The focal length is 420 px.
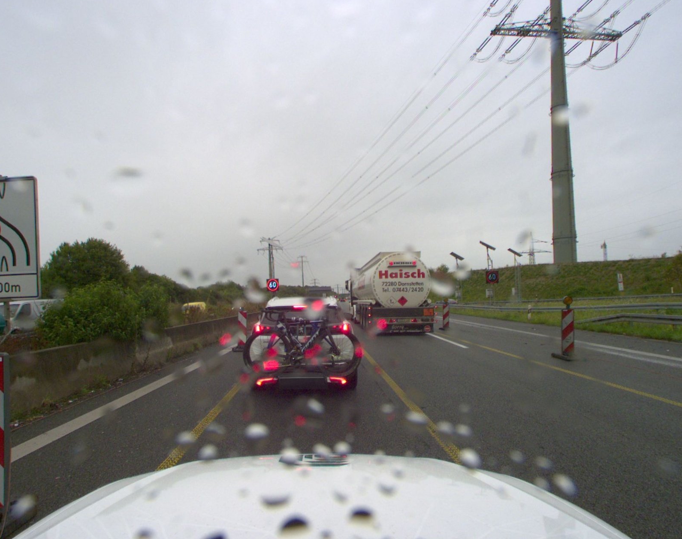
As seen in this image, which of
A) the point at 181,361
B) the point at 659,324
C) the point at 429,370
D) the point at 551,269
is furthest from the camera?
the point at 551,269

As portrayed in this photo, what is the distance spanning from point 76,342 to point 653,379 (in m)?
10.1

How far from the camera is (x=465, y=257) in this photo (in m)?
46.6

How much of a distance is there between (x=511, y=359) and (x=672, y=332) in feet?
26.0

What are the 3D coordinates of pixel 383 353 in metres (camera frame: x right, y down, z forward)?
(1.10, 2.28, 11.38)

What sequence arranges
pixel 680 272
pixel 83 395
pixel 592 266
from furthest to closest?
1. pixel 592 266
2. pixel 680 272
3. pixel 83 395

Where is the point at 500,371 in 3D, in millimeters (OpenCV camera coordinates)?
(3148, 2043, 8525)

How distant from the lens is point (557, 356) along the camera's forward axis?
10465 millimetres

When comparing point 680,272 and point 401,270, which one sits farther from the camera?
point 680,272

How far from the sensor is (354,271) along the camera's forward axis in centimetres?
2833

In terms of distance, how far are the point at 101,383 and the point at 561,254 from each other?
8415 centimetres

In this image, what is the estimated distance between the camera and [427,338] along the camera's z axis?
50.3 ft

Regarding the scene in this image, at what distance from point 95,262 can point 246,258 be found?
211 feet

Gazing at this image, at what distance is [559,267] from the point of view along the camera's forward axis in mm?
65506

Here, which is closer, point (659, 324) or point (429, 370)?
point (429, 370)

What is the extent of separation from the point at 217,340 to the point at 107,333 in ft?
22.7

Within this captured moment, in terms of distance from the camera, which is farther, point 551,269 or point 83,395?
point 551,269

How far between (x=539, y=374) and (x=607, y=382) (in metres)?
1.09

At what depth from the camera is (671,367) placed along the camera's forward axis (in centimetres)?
897

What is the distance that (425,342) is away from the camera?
14.0 meters

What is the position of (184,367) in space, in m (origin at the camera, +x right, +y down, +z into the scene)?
(-3.64, 2.22, 9.16)

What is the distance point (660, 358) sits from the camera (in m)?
10.1

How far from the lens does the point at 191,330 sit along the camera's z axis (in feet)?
40.2
